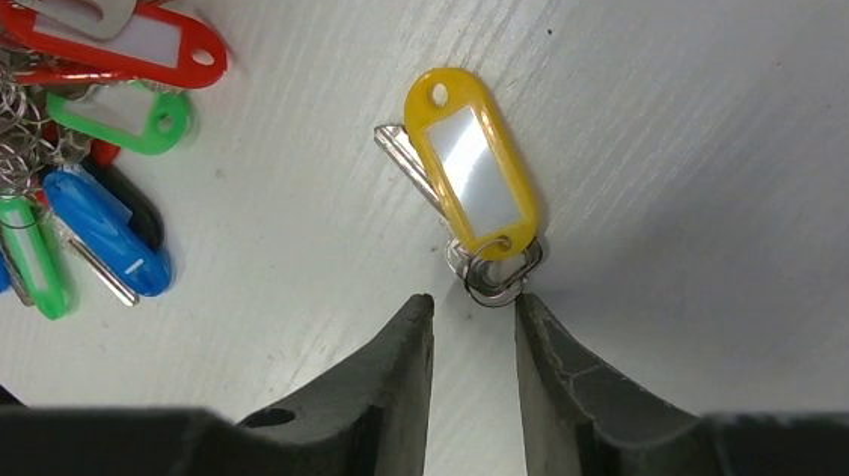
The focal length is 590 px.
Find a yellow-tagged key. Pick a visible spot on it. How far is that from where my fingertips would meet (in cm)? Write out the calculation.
Where the fingertips would meet: pixel (475, 305), depth ≈ 14.9 cm
Yellow-tagged key: pixel (454, 122), depth ≈ 14.2 cm
Forward = object depth - fingertip depth = 14.2 - 14.9 = -0.7 cm
Right of the fingertips ≈ -0.5 cm
Down from the fingertips ≈ -4.5 cm
Distance = √(forward² + right² + down²) = √((-0.7)² + (-0.5)² + (-4.5)²) = 4.6 cm
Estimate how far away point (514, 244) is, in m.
0.14
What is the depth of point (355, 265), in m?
0.17
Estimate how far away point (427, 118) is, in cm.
14.4
